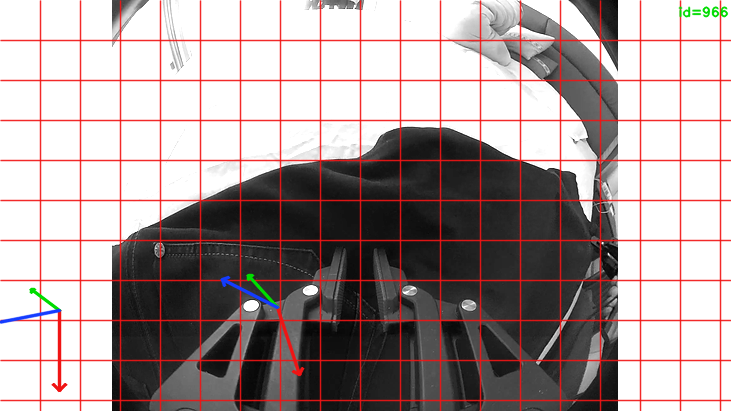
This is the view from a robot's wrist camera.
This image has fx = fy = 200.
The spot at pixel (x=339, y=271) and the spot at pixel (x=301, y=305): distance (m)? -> 0.031
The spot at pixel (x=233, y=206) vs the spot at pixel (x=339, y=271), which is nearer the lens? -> spot at pixel (x=339, y=271)
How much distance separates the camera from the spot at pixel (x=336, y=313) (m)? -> 0.068
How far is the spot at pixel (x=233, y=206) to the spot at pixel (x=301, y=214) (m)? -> 0.051
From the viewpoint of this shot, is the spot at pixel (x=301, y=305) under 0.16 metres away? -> Yes.
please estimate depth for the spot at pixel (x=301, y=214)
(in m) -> 0.122
